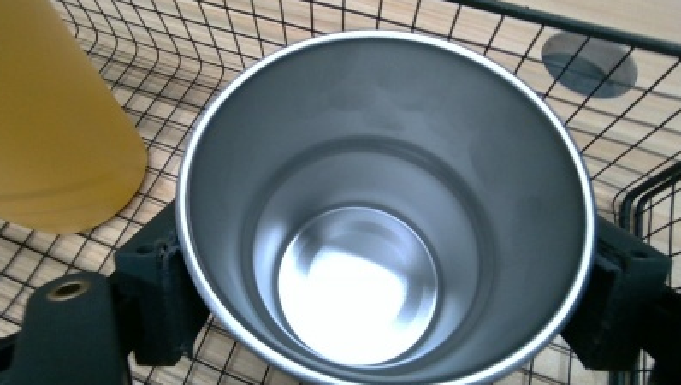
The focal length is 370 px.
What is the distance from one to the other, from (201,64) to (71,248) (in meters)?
0.110

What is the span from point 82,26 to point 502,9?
8.73 inches

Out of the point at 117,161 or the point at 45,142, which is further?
the point at 117,161

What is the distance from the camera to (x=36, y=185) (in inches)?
4.72

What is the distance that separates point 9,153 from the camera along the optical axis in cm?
10.6

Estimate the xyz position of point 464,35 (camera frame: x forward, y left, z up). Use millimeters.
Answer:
(211, -70, 89)

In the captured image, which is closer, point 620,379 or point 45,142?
point 45,142

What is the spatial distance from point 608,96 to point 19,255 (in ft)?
0.939

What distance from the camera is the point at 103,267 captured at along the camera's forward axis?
0.151m

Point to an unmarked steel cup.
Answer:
[382,209]

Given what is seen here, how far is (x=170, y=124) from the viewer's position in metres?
0.181

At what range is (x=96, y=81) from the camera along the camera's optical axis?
0.130m

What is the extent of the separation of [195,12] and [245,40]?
1.48 inches

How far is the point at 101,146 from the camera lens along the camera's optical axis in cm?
13.3

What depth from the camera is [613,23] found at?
0.708ft

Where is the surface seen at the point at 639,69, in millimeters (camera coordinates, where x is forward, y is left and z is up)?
(201, -161, 66)

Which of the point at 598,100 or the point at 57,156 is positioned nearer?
the point at 57,156

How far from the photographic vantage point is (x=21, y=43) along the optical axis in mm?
96
